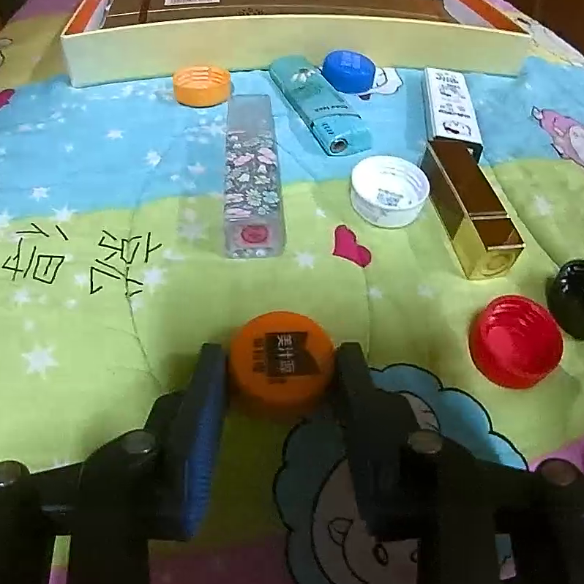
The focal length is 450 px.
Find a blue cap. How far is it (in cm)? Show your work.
Pixel: (347, 70)
Edge pixels: (321, 66), (374, 77)
Apparent size = √((374 − 321)² + (77 − 66)²) = 54 px
True size ≈ 3.0 cm
Distance from the camera = focal length × true size ÷ apparent size = 450 × 3.0 ÷ 54 = 25.0 cm
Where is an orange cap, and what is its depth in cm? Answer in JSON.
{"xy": [282, 357], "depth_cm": 11.8}
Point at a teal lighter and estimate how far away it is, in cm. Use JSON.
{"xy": [326, 113], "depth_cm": 20.4}
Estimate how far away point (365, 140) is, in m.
0.199
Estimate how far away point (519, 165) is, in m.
0.201
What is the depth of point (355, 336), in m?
0.138
